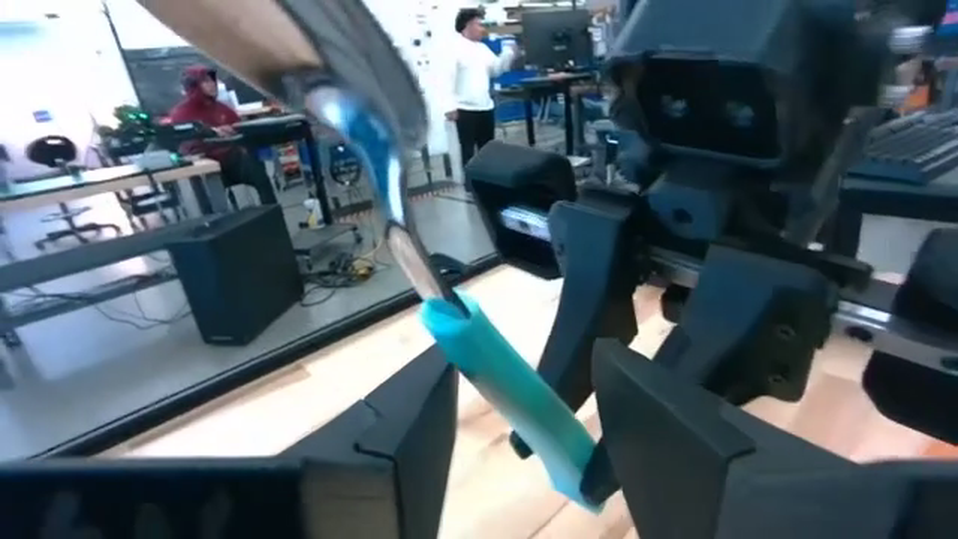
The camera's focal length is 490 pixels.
(1) In which direction and by how much should the end effector translate sideways to align with the pale blue handle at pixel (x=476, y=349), in metres?
Solution: left: 0.011
(2) Estimate the camera's range to the pale blue handle. (Unit: metres)
Solution: 0.092
(3) Relative to the claw's center line in the wrist camera, how far up or down is the pale blue handle, in metres?
Solution: up: 0.010
